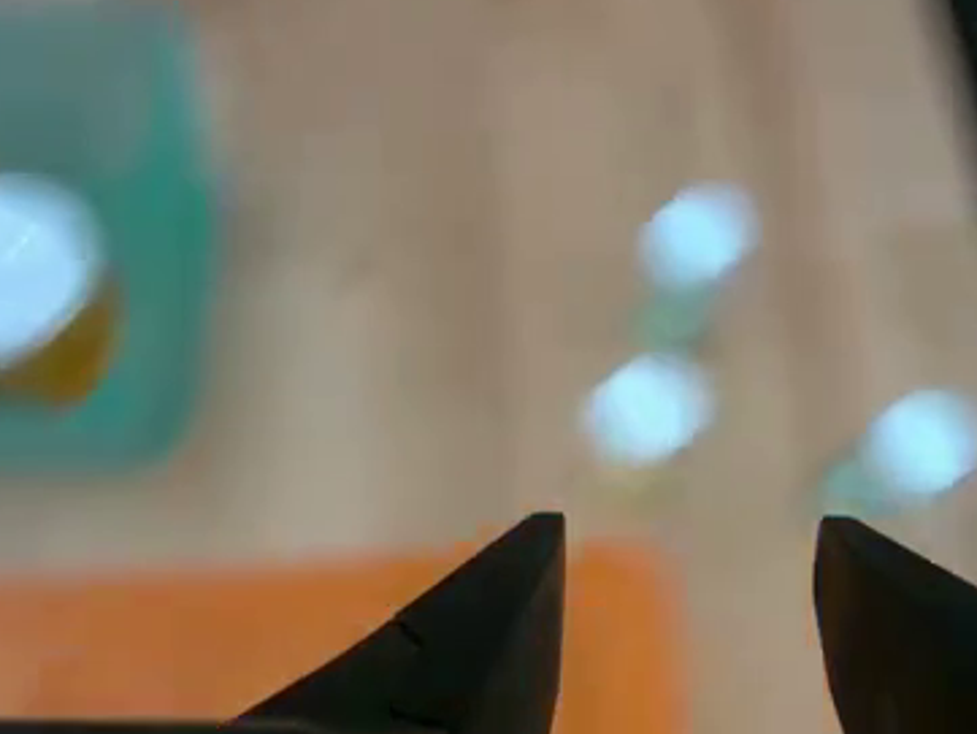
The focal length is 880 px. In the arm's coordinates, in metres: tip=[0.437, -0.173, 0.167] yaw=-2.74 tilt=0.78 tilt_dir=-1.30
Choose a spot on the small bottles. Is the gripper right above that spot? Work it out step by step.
Small bottles: pixel (648, 413)
Spot straight below the gripper: (583, 704)
Offset right in the image: about 0.010 m
Offset up in the image: about 0.065 m
Image right, in the arm's axes = (cos(yaw), sin(yaw)) = (cos(-2.74), sin(-2.74)) = (-0.920, -0.391)
Image up, in the arm's axes = (-sin(yaw), cos(yaw)) = (0.391, -0.920)
Move = offset right * image right + offset up * image up = 0.010 * (-0.920, -0.391) + 0.065 * (0.391, -0.920) = (0.016, -0.064) m
Target = tip + move = (0.437, -0.173) + (0.016, -0.064) = (0.453, -0.237) m
Distance to move = sqrt(0.016^2 + (-0.064)^2) = 0.066 m
Lined up (within 0.02 m)? 0.066 >= 0.02, so no
